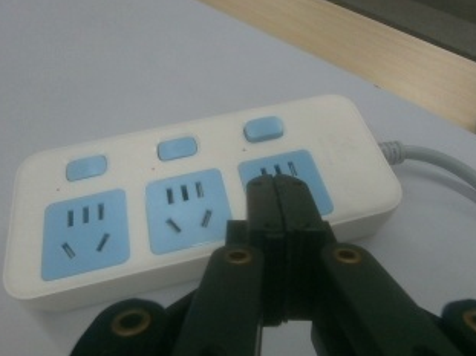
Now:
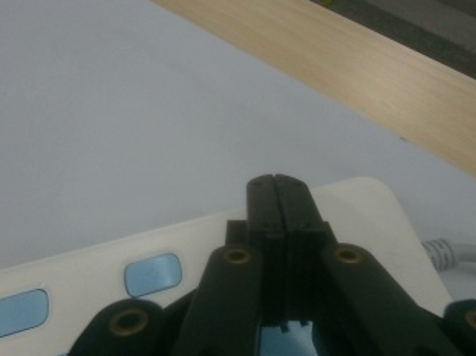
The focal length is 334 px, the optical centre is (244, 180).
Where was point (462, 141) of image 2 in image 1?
[434, 96]
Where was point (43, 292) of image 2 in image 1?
[103, 157]
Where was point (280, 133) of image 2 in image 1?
[278, 82]
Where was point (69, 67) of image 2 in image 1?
[116, 37]
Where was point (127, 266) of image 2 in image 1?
[160, 143]
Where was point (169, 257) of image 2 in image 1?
[189, 139]
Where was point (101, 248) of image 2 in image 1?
[142, 133]
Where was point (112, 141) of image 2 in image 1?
[148, 86]
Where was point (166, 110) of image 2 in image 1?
[189, 66]
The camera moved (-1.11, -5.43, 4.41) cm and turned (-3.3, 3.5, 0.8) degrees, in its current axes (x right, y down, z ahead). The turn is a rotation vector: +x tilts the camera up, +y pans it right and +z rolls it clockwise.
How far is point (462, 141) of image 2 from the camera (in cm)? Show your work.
In image 1: (434, 96)
Lens distortion: small
With the camera's turn undone = (434, 96) rotated by (3.3, -3.5, -0.8) degrees = (409, 76)
Parallax in y = 76 − 141 = -65 px
Pixels from centre = 76 − 180 = -104 px
Depth = (focal length × move down − pixels from centre × move ahead) ÷ parallax = (334 × (-5.43) − (-104) × 4.41) ÷ (-65) = (-1813.62 − (-458.64)) ÷ (-65) = -1354.98 ÷ (-65) = 20.8 cm
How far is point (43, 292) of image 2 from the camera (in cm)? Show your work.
In image 1: (103, 157)
Lens distortion: small
With the camera's turn undone = (103, 157) rotated by (3.3, -3.5, -0.8) degrees = (77, 139)
Parallax in y = 139 − 292 = -153 px
Pixels from centre = 139 − 180 = -41 px
Depth = (focal length × move down − pixels from centre × move ahead) ÷ parallax = (334 × (-5.43) − (-41) × 4.41) ÷ (-153) = (-1813.62 − (-180.81)) ÷ (-153) = -1632.81 ÷ (-153) = 10.7 cm
